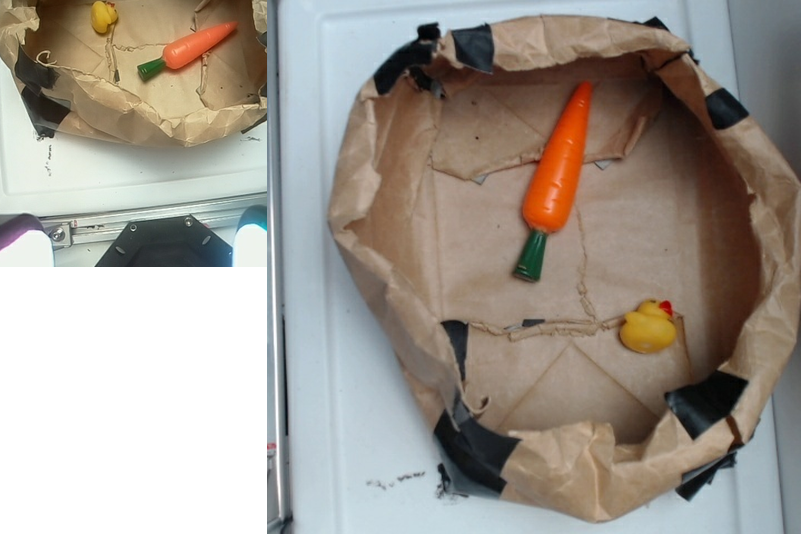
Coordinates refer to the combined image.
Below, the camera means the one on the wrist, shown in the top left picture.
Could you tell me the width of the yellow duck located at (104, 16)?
3.0 cm
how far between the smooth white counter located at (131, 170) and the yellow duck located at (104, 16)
17.6 cm
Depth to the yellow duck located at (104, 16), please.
27.5 cm
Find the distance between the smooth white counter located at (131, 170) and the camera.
28.3 cm
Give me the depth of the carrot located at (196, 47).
27.5 cm
